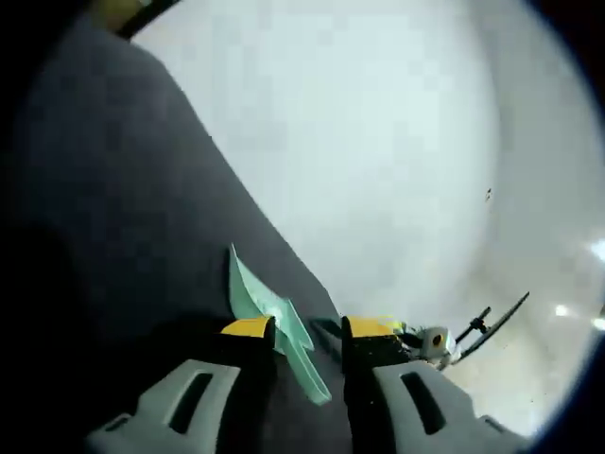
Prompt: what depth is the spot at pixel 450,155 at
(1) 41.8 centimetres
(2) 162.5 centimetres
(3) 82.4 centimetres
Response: (3)

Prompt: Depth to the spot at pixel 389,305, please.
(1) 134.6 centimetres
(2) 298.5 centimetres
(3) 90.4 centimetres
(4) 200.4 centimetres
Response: (1)

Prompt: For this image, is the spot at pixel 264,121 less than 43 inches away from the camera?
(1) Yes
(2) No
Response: (1)

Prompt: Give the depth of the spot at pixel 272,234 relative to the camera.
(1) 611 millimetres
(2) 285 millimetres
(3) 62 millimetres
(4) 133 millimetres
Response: (1)

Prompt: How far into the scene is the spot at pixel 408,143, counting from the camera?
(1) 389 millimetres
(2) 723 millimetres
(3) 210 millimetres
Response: (2)

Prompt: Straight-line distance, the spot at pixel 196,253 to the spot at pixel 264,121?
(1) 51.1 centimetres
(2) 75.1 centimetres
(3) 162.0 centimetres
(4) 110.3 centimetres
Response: (1)

